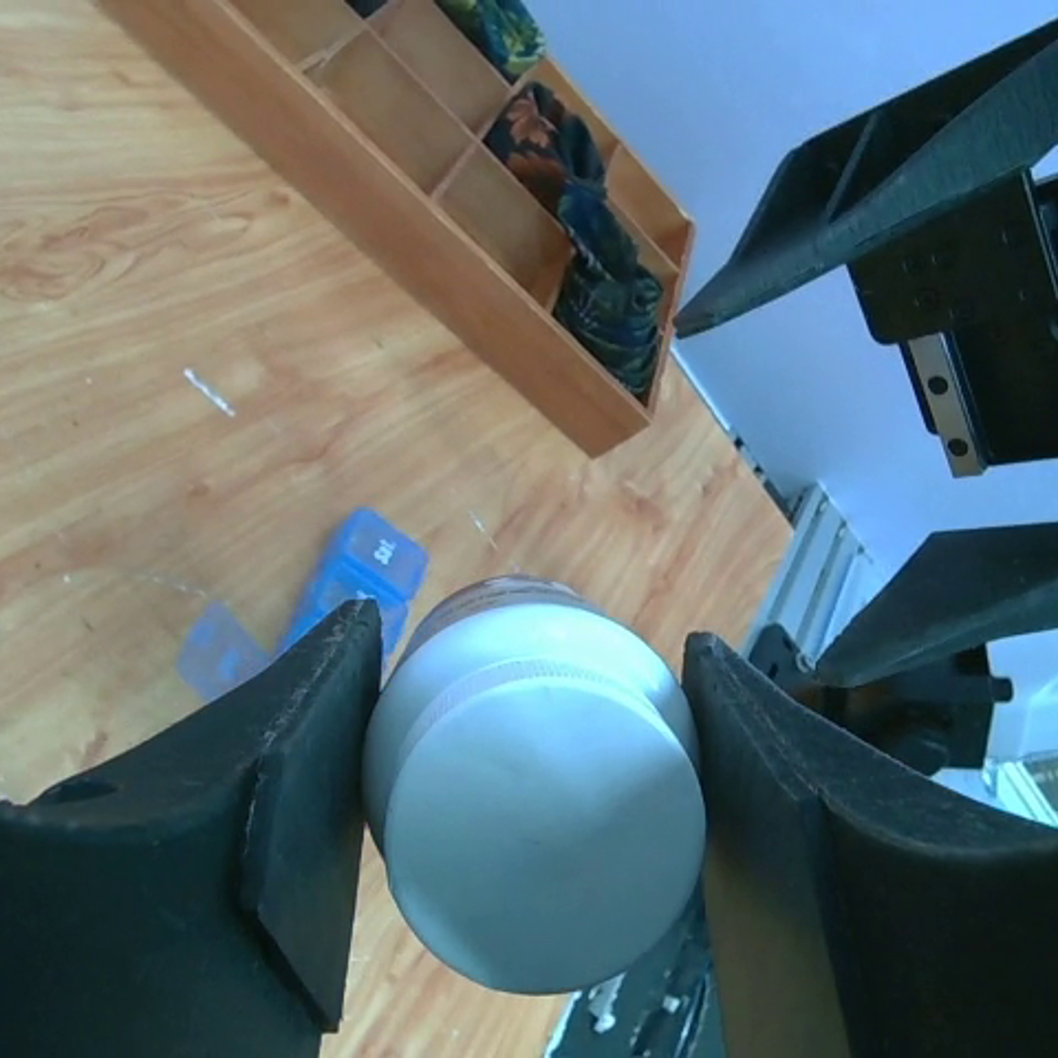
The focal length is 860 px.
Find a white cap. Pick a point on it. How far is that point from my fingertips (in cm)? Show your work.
Where the fingertips would meet: at (547, 644), depth ≈ 14.9 cm
White cap: at (534, 805), depth ≈ 9.9 cm
Ahead = object depth - fingertip depth = 9.9 - 14.9 = -5.0 cm
Right of the fingertips ≈ -0.1 cm
Down from the fingertips ≈ 1.3 cm
Distance = √(ahead² + right² + down²) = √((-5.0)² + (-0.1)² + 1.3²) = 5.2 cm
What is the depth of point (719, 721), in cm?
11.1
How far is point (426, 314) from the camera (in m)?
0.482
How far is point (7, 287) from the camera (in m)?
0.318
